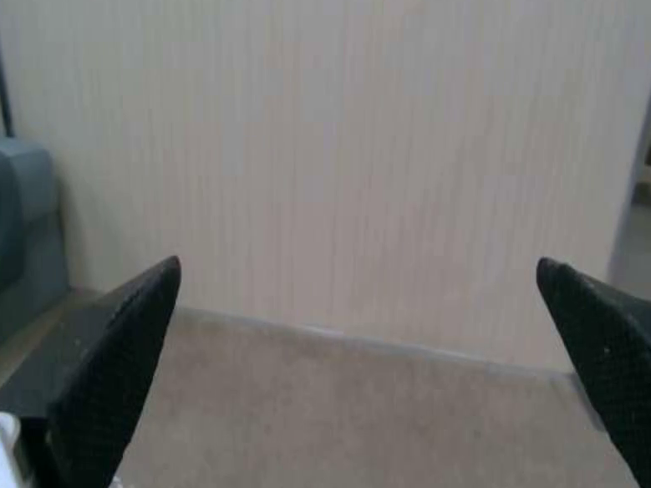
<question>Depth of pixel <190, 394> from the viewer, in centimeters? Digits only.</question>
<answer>75.4</answer>
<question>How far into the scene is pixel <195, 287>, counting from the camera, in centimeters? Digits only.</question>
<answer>97.3</answer>
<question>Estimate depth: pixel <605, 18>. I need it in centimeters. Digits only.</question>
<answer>69.3</answer>
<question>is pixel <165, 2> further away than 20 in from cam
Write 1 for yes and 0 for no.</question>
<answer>1</answer>
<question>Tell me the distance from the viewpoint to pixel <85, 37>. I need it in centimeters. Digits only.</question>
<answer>84.8</answer>
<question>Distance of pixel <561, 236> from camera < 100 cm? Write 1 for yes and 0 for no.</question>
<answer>1</answer>
